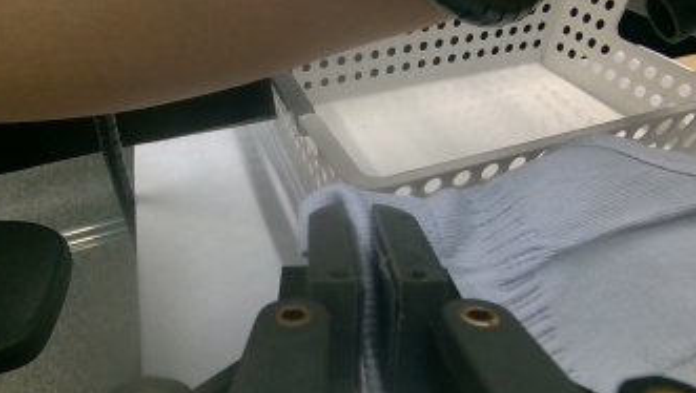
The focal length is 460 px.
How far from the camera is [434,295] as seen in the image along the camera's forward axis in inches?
3.18

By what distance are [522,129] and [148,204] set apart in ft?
0.942

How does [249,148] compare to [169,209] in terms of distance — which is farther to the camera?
[249,148]

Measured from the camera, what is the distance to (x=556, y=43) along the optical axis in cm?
43.5

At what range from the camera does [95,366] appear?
0.986 metres

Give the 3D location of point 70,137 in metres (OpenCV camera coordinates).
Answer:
(-0.849, -0.181, 1.343)

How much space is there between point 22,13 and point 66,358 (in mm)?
1102

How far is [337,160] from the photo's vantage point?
0.209m

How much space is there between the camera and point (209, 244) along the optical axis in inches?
11.08

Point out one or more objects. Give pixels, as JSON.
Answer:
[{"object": "ribbed hem", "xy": [503, 246]}]

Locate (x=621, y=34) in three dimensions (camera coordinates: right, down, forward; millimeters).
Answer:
(219, -130, 387)

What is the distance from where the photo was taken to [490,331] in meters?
0.070

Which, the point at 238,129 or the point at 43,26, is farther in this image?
the point at 238,129

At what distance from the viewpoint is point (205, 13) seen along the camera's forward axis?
0.538 ft

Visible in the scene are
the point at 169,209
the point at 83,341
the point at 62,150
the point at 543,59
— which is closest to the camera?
the point at 169,209

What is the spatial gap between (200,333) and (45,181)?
157.7cm

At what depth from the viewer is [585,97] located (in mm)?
407

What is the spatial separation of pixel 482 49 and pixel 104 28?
0.343m
